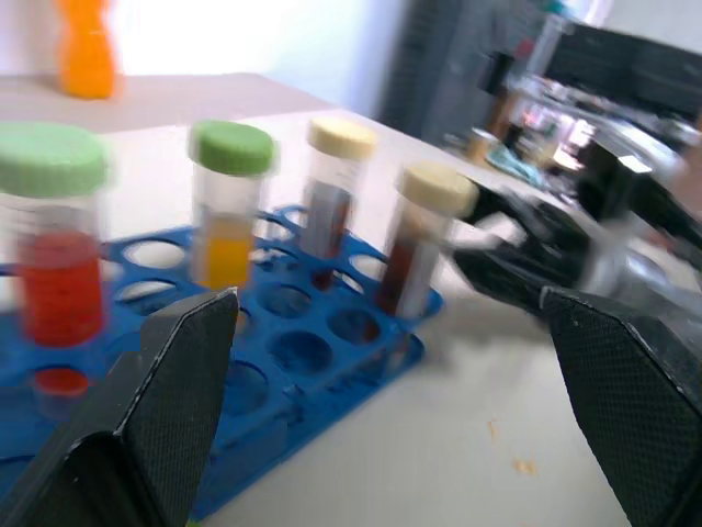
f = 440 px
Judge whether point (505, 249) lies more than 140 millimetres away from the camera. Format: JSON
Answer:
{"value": true}
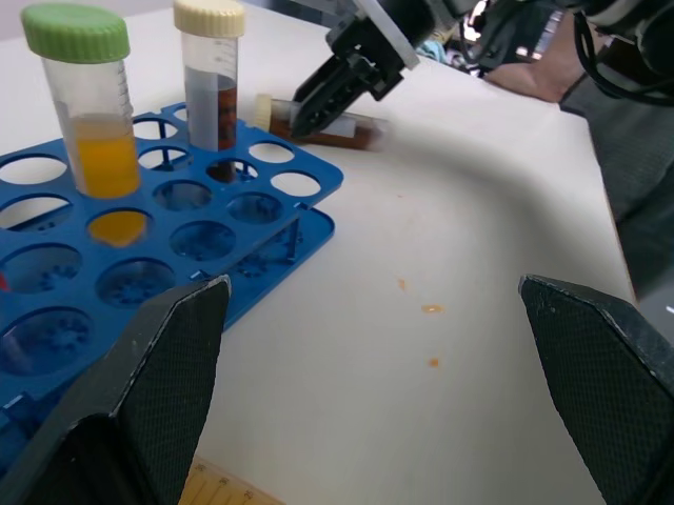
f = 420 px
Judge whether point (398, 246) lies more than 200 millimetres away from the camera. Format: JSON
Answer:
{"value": true}
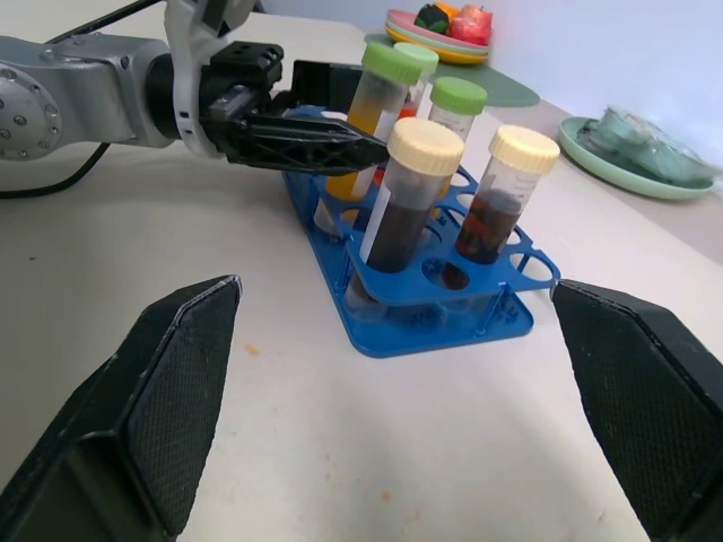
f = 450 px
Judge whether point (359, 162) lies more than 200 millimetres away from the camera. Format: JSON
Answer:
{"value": true}
